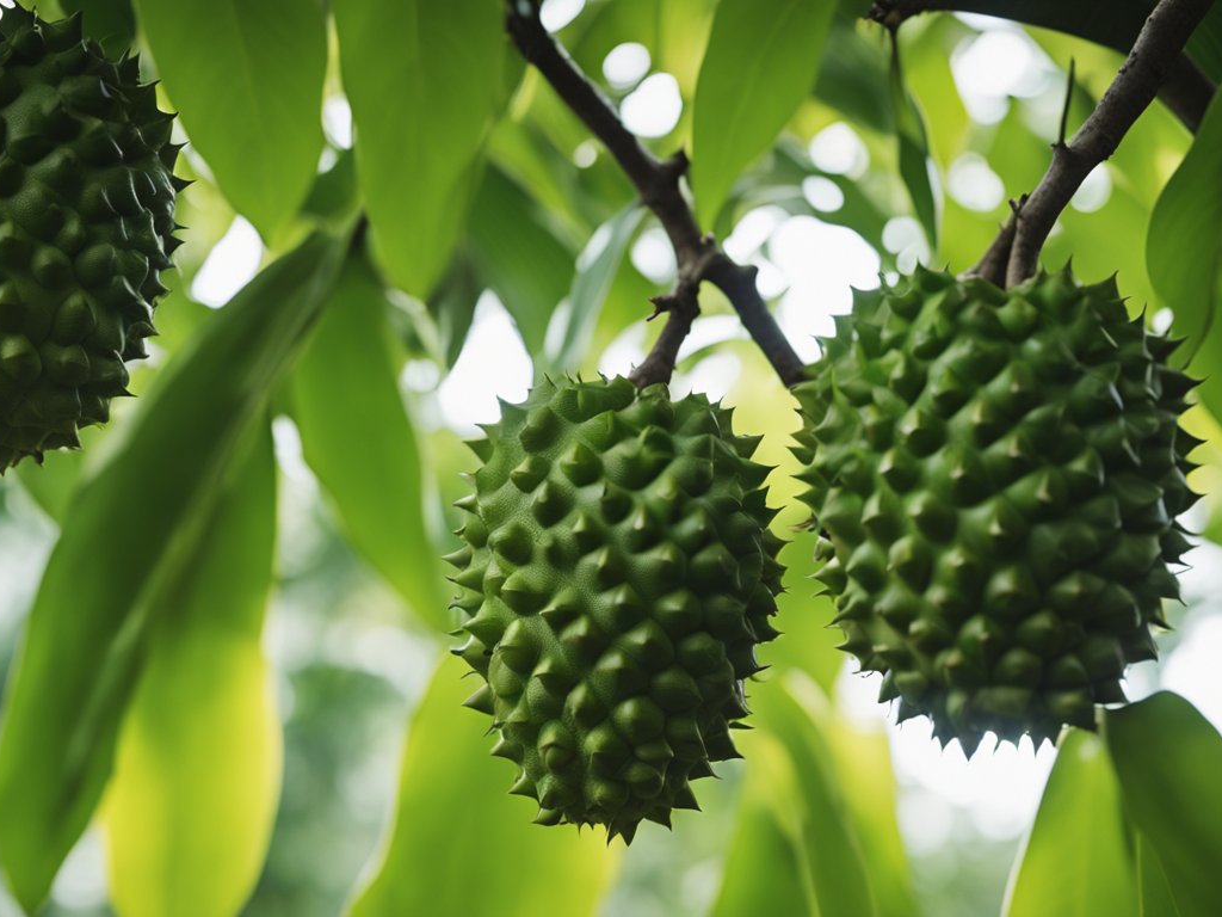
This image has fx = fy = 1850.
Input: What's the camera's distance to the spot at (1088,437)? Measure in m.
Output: 0.703 m
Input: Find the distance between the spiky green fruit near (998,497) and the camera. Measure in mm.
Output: 699 mm
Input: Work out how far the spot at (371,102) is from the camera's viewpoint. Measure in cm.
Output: 87.7 cm
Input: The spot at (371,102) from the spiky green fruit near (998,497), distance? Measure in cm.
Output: 35.4 cm
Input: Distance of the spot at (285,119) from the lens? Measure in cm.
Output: 88.6 cm
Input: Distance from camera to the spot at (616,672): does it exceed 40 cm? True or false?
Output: True
